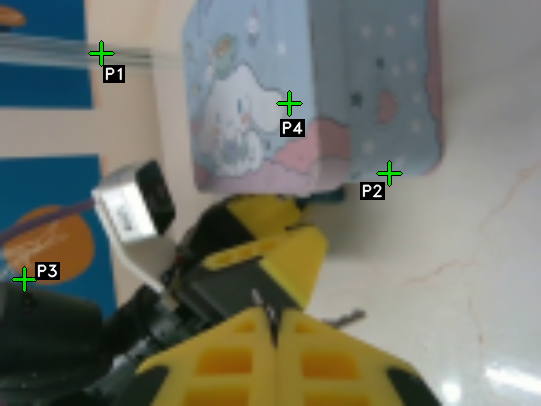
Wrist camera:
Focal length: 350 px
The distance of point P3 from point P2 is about 77.4 centimeters.
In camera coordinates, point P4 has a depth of 13.6 centimeters.
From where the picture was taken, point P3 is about 67.7 centimeters away.
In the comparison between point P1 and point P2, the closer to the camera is point P2.
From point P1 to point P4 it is 82.0 centimeters.
